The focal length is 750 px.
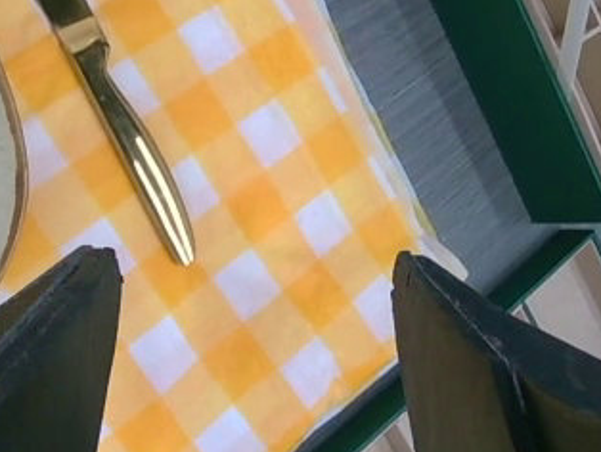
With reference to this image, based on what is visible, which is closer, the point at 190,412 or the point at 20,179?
the point at 20,179

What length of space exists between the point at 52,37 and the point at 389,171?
0.179m

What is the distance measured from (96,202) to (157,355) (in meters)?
0.072

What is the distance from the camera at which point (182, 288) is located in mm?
341

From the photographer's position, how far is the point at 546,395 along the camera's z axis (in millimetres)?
78

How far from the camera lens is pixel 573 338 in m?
0.456

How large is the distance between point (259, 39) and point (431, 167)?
12.1 cm

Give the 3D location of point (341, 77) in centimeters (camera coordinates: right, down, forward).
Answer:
(2.1, -7.5, 37.8)

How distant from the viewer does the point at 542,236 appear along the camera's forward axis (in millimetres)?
451

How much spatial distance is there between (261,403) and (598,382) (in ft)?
0.918

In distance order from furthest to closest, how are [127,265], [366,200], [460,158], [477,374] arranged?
1. [460,158]
2. [366,200]
3. [127,265]
4. [477,374]

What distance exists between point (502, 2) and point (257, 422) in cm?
23.7

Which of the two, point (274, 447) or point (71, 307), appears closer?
point (71, 307)

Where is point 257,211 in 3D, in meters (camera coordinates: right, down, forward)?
(-0.021, -0.007, 0.358)

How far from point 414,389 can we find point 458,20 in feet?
1.032

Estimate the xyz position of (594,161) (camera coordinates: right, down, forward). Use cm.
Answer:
(15.0, -3.3, 38.9)

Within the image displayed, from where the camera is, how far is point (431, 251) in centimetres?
40.0

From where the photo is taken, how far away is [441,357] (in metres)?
0.112

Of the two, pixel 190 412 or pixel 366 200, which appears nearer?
pixel 190 412

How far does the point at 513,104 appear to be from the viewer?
0.407 meters

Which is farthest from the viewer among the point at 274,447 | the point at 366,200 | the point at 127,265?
the point at 366,200

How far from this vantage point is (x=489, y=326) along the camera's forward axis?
0.336 ft

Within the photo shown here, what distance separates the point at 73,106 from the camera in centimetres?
31.8
